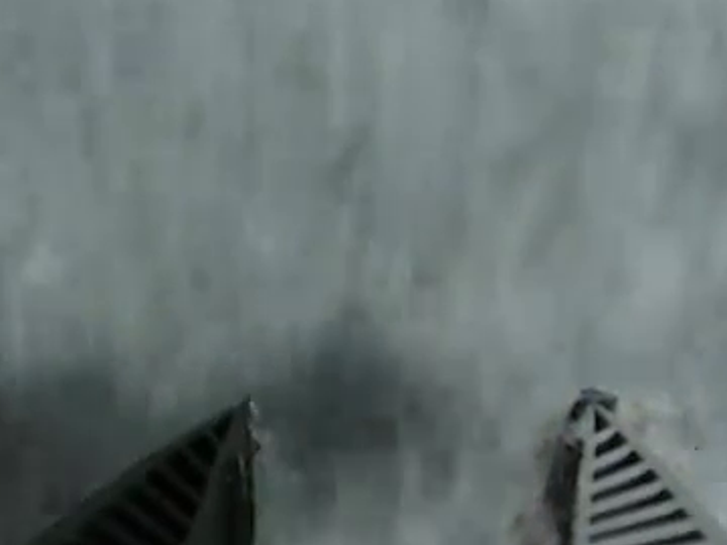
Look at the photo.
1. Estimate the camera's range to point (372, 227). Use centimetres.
18 cm.
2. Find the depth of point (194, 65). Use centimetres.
Approximately 19 cm.
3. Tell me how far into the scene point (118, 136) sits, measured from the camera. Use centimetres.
18 cm, roughly.
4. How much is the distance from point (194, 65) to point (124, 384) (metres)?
0.07 m or so.
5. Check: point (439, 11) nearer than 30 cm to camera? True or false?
true
